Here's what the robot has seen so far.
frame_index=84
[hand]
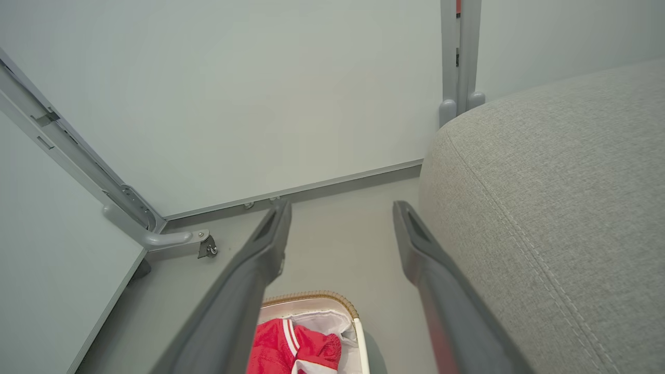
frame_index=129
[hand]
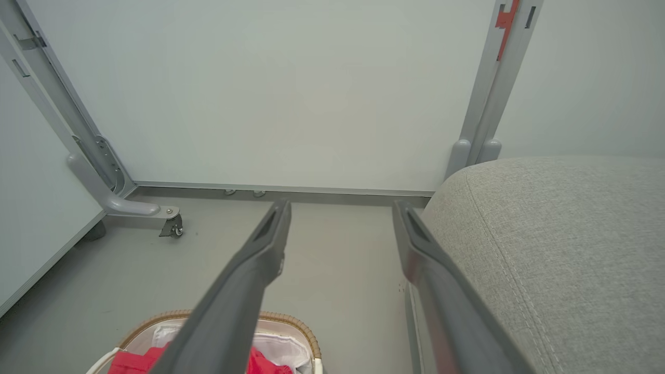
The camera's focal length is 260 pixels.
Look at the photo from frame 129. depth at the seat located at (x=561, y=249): 0.22 m
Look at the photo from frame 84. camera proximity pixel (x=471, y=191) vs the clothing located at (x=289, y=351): pixel (x=471, y=191)
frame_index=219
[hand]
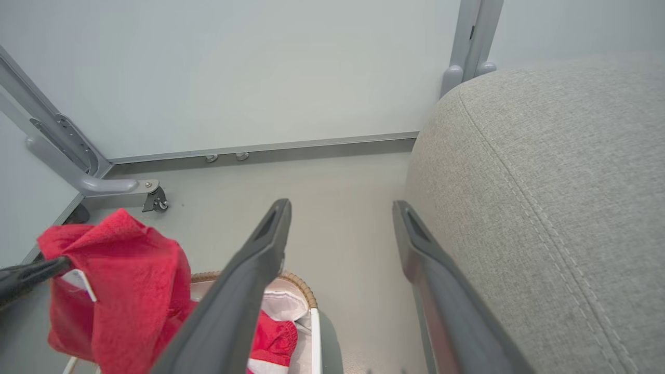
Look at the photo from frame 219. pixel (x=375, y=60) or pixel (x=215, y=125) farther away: pixel (x=215, y=125)
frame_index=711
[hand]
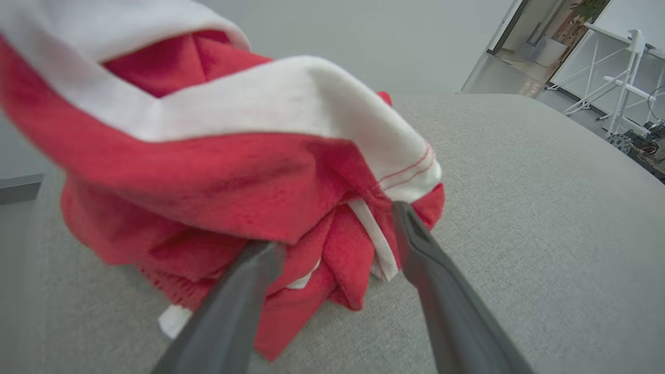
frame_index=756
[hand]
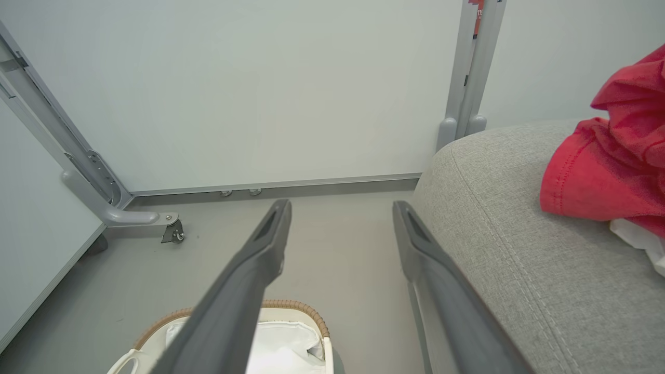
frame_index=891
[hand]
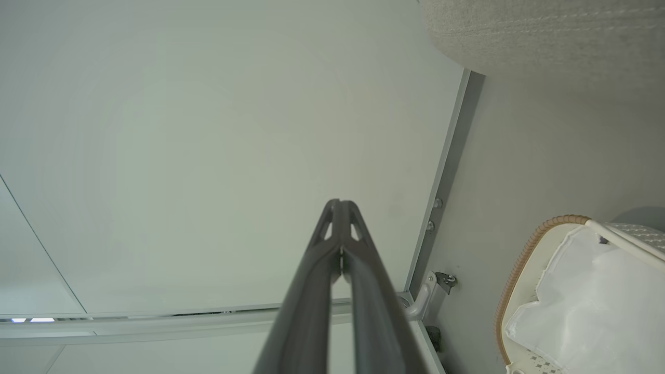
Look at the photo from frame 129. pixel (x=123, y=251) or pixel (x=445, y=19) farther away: pixel (x=123, y=251)
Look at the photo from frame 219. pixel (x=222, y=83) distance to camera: 0.59 m
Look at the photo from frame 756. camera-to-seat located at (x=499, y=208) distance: 0.25 m
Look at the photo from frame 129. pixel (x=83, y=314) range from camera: 0.58 m
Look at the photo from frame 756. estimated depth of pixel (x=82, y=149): 0.73 m
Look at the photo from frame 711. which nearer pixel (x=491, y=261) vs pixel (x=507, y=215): pixel (x=491, y=261)
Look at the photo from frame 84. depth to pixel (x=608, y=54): 0.56 m
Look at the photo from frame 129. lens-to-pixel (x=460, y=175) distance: 0.37 m
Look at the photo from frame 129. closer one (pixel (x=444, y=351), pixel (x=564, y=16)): pixel (x=444, y=351)
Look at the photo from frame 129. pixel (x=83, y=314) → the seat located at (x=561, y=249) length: 0.91 m
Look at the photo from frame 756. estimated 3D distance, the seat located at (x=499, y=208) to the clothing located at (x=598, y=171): 0.09 m
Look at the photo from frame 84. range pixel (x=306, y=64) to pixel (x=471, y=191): 0.49 m
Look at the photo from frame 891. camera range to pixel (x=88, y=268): 0.80 m
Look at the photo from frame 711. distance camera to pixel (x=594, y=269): 0.23 m
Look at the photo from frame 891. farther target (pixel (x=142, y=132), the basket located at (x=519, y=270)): pixel (x=142, y=132)
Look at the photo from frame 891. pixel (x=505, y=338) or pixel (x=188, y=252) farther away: pixel (x=188, y=252)
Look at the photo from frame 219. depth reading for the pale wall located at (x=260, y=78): 0.58 m
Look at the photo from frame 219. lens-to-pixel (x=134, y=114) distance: 0.66 m
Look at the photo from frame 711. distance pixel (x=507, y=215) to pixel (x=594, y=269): 0.09 m
